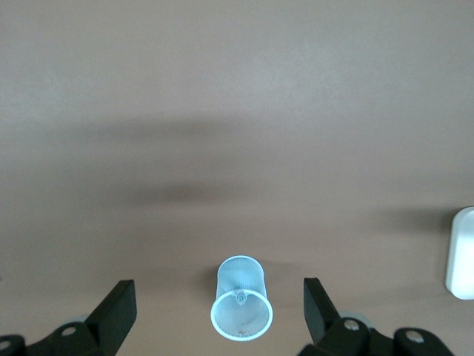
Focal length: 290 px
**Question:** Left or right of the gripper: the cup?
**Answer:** Right

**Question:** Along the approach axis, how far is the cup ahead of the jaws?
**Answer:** 0.301 meters

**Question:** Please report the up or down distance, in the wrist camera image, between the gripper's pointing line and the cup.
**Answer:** Down 0.194 meters

